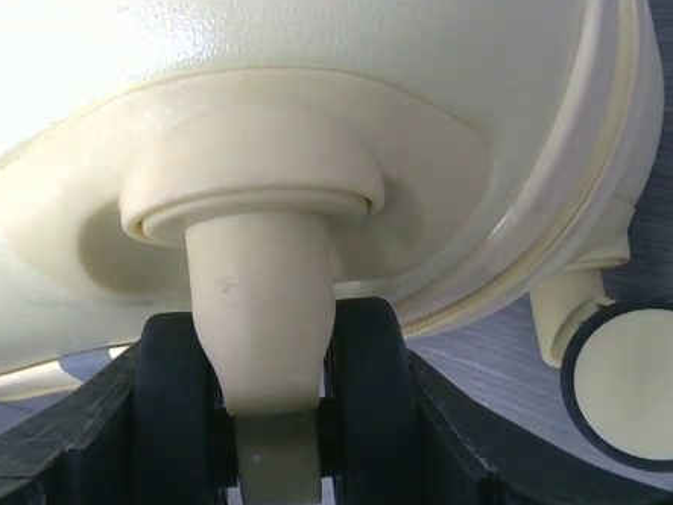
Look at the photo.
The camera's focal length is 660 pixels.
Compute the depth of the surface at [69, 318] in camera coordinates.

It's 16.1 cm away.

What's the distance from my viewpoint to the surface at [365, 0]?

Close to 10.3 cm.

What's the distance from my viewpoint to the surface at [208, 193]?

Roughly 10.1 cm.

